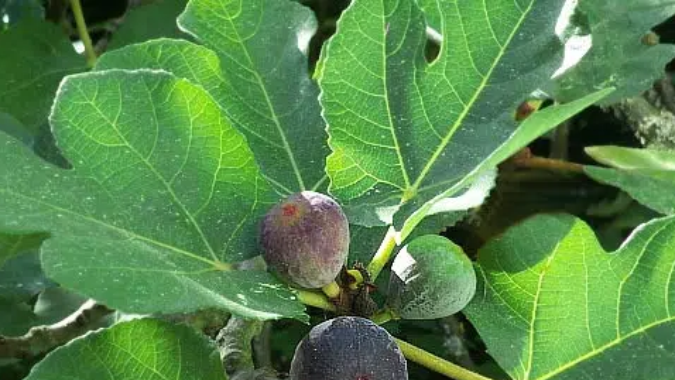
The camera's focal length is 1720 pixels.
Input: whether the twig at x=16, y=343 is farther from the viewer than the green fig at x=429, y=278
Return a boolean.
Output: True
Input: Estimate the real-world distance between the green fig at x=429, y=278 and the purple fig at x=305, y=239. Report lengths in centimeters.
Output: ~5.3 cm
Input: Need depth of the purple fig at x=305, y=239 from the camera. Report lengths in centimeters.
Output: ~63.0 cm
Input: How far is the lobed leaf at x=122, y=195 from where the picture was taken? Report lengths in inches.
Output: ~25.5 in
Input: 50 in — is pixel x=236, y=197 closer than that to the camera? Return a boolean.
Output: True
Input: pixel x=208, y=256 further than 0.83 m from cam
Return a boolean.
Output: False
